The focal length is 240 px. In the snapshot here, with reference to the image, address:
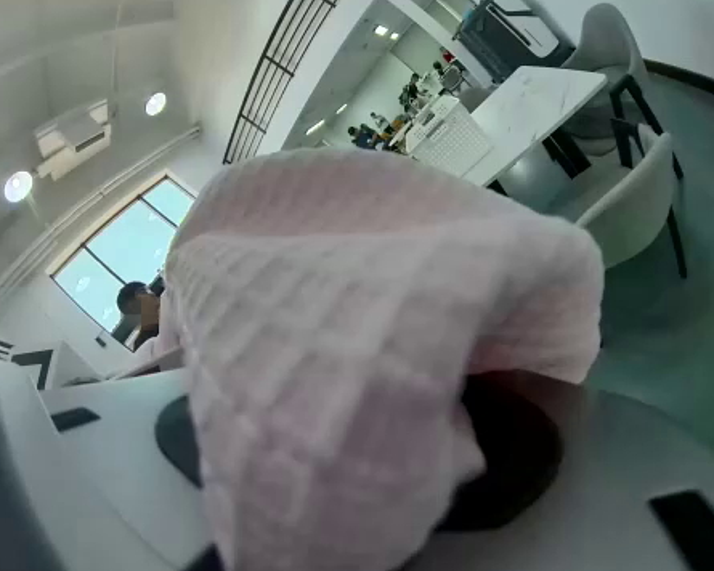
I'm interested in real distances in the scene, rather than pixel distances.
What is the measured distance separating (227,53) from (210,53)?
44.6 centimetres

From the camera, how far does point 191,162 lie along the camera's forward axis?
4.968 m

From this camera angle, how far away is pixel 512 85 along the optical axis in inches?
29.84

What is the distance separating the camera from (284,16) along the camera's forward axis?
2571mm

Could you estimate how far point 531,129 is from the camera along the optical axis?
576mm

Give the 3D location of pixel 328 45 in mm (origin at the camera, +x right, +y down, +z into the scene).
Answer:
(-519, -4041, 2878)

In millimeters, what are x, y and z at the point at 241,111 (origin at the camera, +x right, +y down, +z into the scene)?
(-2694, -3837, 4289)

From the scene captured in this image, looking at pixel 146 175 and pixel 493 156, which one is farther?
pixel 146 175

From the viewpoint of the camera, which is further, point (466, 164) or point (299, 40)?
point (299, 40)

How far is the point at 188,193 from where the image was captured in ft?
16.614

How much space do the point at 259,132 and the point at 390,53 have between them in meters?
3.664

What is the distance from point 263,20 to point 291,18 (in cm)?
55.5

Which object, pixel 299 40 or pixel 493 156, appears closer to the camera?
pixel 493 156

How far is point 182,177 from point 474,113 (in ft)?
21.194

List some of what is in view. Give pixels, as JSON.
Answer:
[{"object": "waffle-knit cloth", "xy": [361, 355]}]

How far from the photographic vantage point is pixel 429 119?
3.070 ft

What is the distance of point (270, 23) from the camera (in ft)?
8.681

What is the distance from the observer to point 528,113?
0.611 meters
